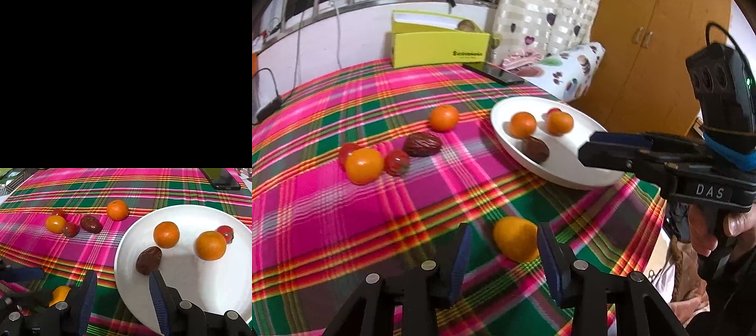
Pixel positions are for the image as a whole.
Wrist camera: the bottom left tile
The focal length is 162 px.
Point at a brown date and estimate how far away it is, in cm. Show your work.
Location: (148, 260)
Opposite edges: (139, 255), (159, 266)
Apparent span = √((159 − 139)² + (266 − 255)²) = 23 px
Physical span ≈ 2.6 cm
Distance = focal length × physical span ÷ apparent span = 162 × 2.6 ÷ 23 = 18.3 cm
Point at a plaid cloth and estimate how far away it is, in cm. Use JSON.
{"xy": [96, 180], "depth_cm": 41.2}
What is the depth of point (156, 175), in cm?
37.7
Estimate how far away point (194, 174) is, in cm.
35.9
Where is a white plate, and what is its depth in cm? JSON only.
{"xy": [241, 293], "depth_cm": 14.0}
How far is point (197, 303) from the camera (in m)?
0.15
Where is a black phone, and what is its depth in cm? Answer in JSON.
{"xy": [217, 174], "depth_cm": 33.0}
